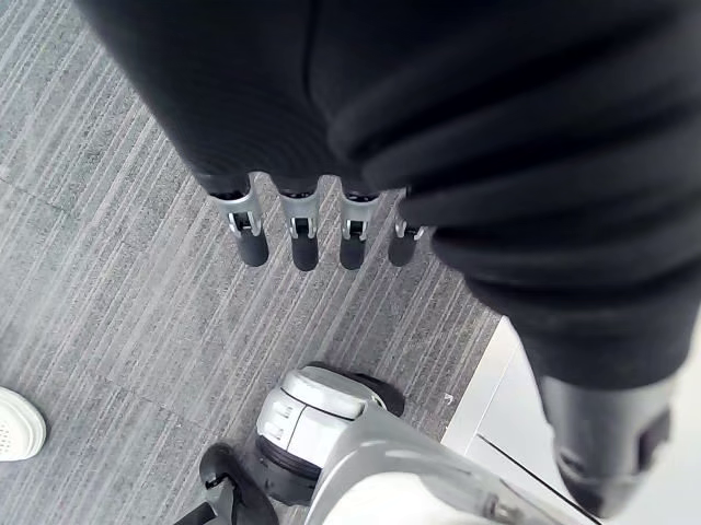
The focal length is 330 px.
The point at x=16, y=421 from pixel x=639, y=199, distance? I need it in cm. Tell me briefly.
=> My estimate is 79.8 cm.
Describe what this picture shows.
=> A robot hand with a black covering and metal-jointed, dark-tipped fingers is seen up close above a grey streaked floor, with white and grey mechanical-looking parts below it and part of a rounded white object at the left edge.
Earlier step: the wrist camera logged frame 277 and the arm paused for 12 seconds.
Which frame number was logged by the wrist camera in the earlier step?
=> Frame 277
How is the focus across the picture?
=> The thumb on the right is blurry, while the floor and the other fingers are fairly clear.
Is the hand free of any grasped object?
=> Yes, it looks empty.
